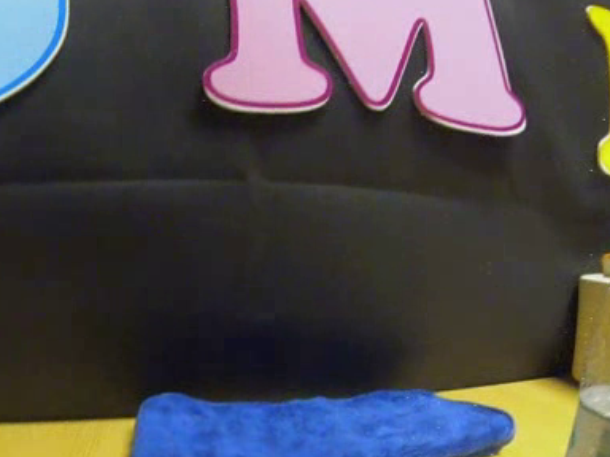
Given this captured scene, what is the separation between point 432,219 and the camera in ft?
1.692

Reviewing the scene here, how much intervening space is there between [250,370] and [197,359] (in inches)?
2.20

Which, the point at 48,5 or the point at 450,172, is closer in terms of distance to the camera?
the point at 48,5

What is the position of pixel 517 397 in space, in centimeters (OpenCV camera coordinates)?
(27.5, 20.3, 55.3)

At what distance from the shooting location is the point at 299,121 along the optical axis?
460 millimetres

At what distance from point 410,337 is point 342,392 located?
0.332 ft

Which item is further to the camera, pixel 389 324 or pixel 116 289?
pixel 389 324

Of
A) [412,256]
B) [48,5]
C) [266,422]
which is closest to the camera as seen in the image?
[48,5]

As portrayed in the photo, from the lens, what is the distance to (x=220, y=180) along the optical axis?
0.441 m

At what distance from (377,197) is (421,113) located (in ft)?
0.377

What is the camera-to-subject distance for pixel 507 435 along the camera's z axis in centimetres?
40.0

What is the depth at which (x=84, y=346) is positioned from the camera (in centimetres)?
43.2

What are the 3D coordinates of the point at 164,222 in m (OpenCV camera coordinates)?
(-0.121, -0.007, 0.430)

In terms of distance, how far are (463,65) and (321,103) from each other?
17.9 centimetres

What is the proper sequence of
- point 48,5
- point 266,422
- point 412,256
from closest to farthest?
point 48,5 → point 266,422 → point 412,256

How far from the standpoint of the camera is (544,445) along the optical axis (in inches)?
16.68

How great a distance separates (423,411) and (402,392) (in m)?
0.059

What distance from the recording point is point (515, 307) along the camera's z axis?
571 mm

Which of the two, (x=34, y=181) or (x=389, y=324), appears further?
(x=389, y=324)

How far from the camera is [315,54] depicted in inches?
18.20

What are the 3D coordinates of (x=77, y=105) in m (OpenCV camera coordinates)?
(-0.180, -0.128, 0.391)

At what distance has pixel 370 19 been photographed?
0.474 meters

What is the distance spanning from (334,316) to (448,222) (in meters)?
0.167
